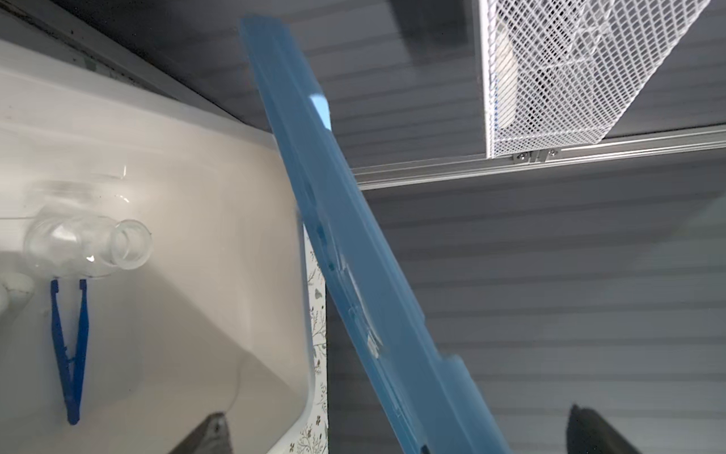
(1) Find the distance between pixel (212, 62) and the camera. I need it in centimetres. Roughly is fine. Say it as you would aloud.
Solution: Forty-six centimetres.
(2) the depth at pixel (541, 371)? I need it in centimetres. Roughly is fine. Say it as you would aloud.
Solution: Seventy centimetres.
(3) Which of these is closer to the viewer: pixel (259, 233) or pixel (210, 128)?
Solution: Pixel (210, 128).
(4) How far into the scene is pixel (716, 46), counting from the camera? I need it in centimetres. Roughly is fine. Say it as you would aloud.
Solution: Forty centimetres.
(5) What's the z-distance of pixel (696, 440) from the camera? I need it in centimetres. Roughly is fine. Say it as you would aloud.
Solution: Sixty centimetres.
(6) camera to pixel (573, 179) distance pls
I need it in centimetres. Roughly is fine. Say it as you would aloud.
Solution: Seventy-two centimetres.
